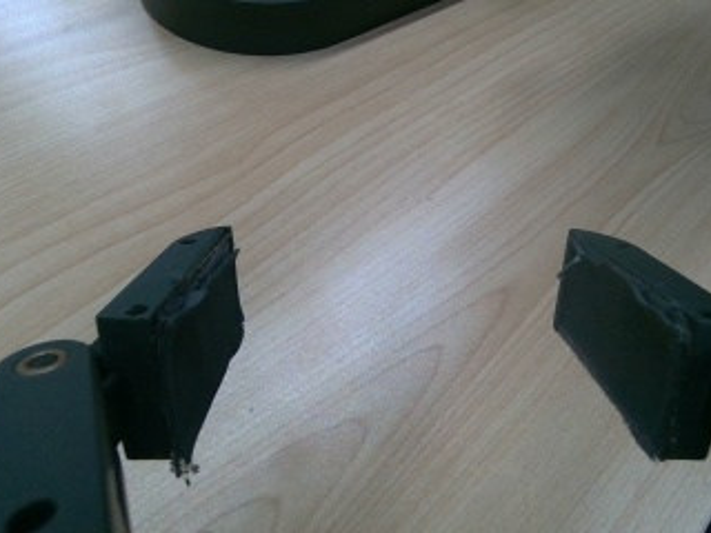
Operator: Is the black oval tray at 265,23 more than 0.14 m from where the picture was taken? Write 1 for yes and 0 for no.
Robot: 1
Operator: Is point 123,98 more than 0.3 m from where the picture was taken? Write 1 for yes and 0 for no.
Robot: 0
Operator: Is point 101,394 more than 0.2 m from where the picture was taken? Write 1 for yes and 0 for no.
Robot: 0
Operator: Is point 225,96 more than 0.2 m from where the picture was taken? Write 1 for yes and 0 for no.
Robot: 1
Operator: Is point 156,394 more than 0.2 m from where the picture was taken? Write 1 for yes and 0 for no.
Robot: 0
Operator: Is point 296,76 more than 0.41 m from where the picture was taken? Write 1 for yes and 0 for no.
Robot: 0
